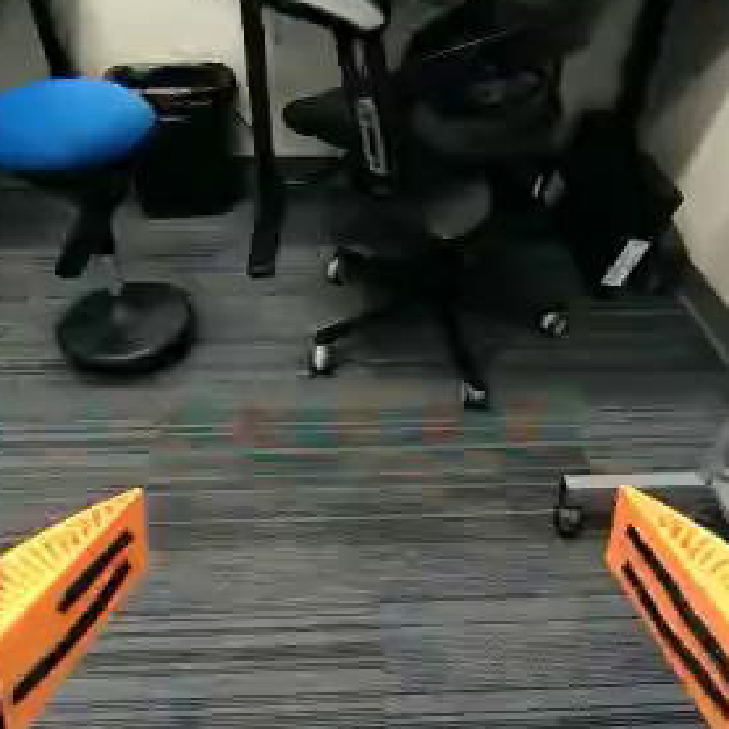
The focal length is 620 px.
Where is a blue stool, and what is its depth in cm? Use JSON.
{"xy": [72, 135], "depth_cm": 106.7}
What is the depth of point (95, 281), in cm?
175.0
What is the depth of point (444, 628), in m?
1.01
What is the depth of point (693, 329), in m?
1.63
